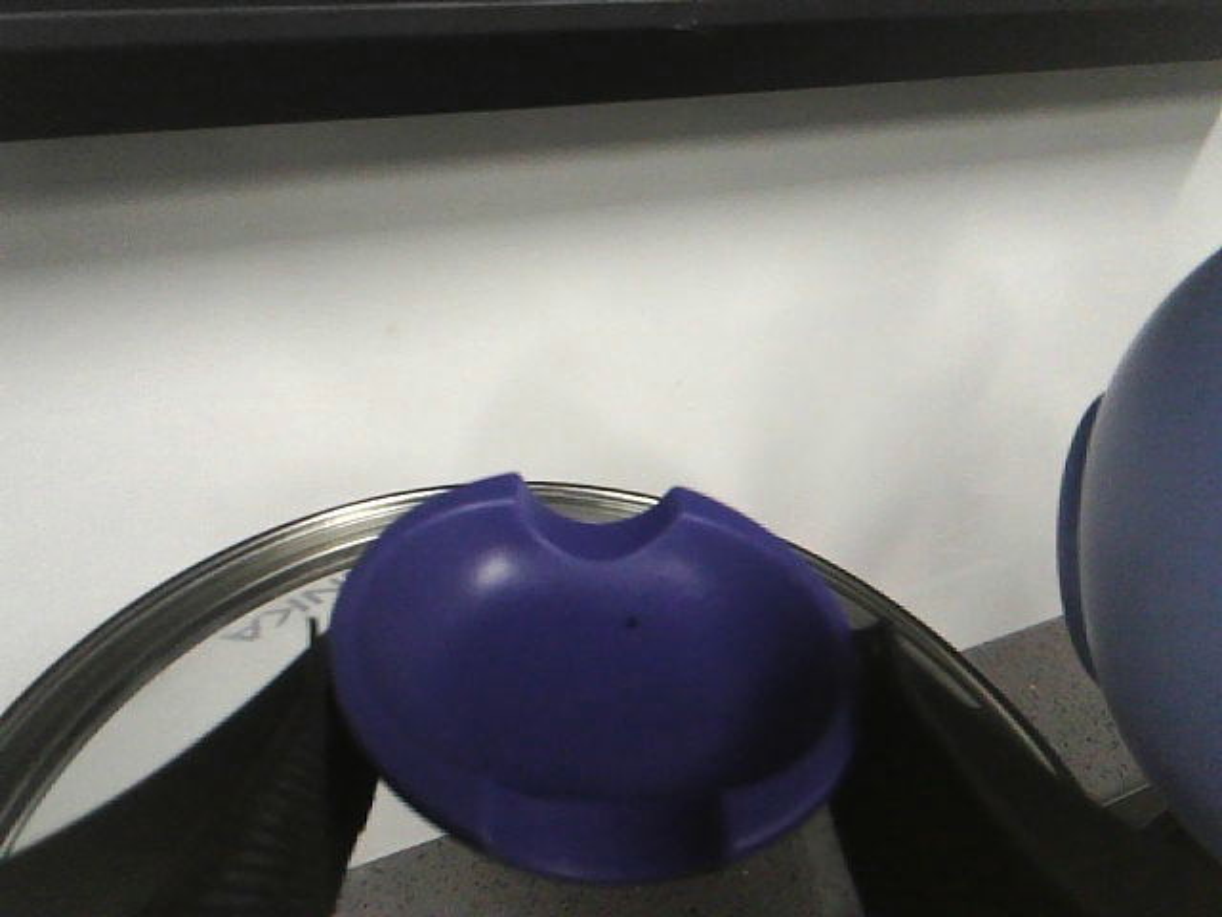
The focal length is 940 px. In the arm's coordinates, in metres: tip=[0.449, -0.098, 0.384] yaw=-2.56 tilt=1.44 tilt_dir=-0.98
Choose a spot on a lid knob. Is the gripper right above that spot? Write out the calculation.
Lid knob: at (594, 698)
Spot straight below the gripper: (608, 688)
Gap right in the image ≈ -0.001 m
Gap up in the image ≈ -0.004 m
Image right, in the arm's axes = (cos(yaw), sin(yaw)) = (cos(-2.56), sin(-2.56)) = (-0.836, -0.549)
Image up, in the arm's axes = (-sin(yaw), cos(yaw)) = (0.549, -0.836)
Move = gap right × image right + gap up × image up = -0.001 × (-0.836, -0.549) + (-0.004) × (0.549, -0.836) = (-0.001, 0.004) m
Target = tip + move = (0.449, -0.098) + (-0.001, 0.004) = (0.448, -0.094) m
Distance to move = √((-0.001)² + 0.004²) = 0.004 m
Lined up (within 0.02 m)? 0.004 < 0.02, so yes
